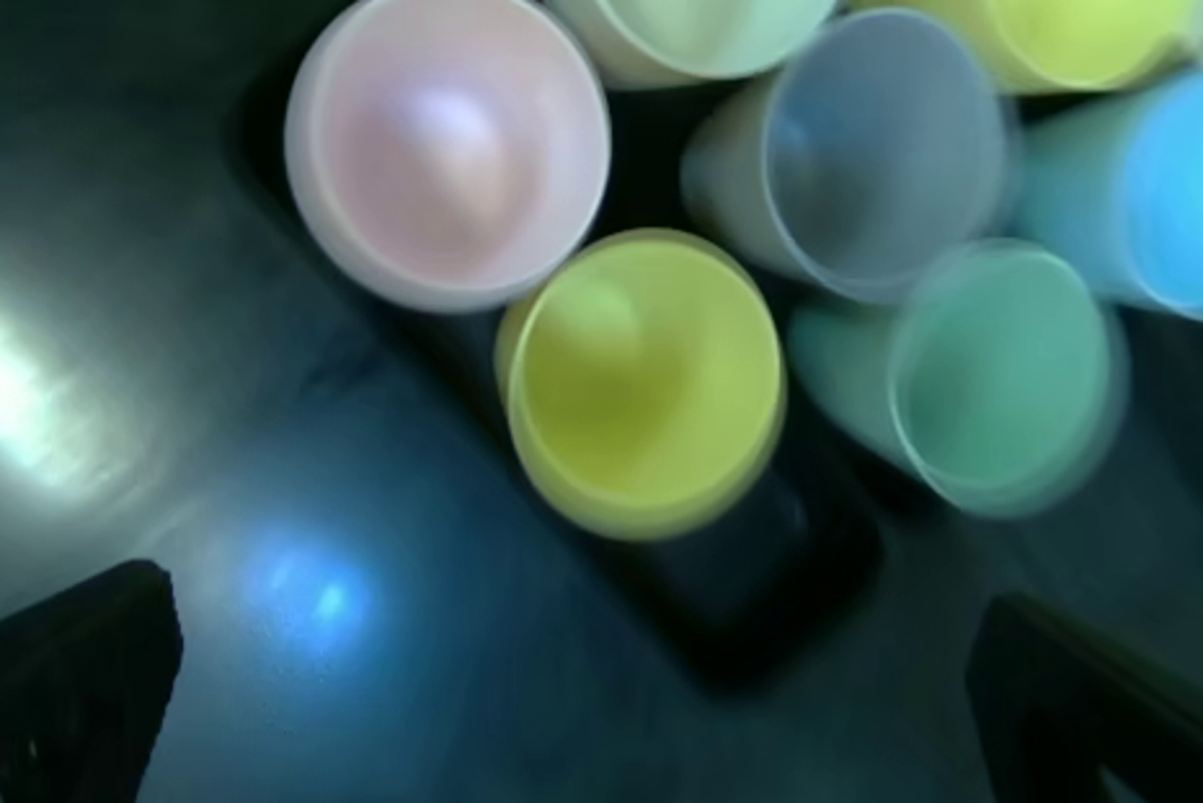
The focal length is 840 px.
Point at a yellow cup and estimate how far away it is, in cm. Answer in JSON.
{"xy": [659, 342], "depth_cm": 24.8}
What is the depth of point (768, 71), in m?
0.22
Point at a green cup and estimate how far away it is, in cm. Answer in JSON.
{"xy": [969, 380], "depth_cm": 26.6}
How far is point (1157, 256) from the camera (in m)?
0.26
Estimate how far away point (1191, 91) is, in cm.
24.0
